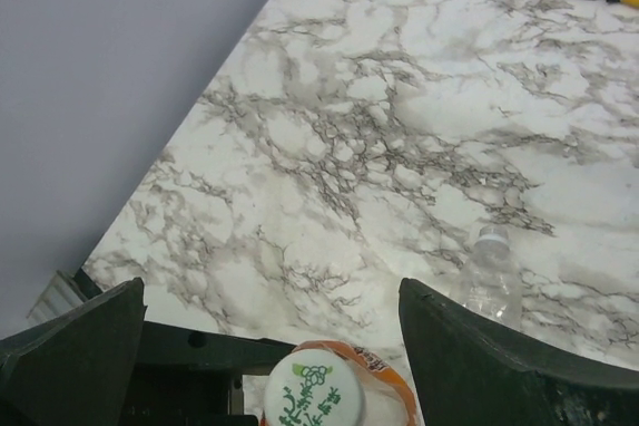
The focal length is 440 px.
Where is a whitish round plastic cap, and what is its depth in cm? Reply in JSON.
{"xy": [313, 402], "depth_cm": 12.4}
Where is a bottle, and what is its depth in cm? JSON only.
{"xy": [341, 418], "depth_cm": 12.2}
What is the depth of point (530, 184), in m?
0.459
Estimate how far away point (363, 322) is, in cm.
48.7
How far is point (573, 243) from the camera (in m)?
0.424
